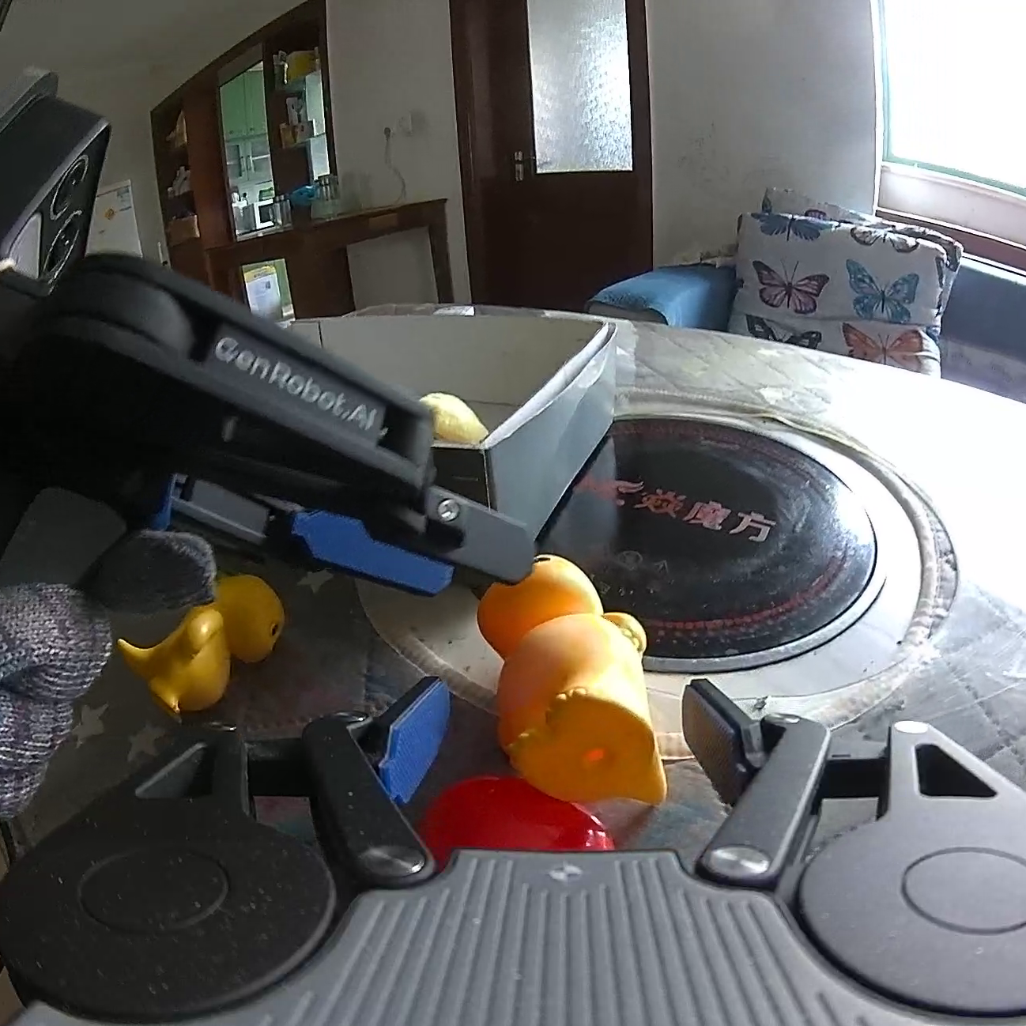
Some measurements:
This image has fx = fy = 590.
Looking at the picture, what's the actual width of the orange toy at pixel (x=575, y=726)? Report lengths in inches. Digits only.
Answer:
1.6
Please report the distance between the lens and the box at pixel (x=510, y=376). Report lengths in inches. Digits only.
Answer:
15.7
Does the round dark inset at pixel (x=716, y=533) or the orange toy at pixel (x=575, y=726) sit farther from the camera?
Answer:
round dark inset
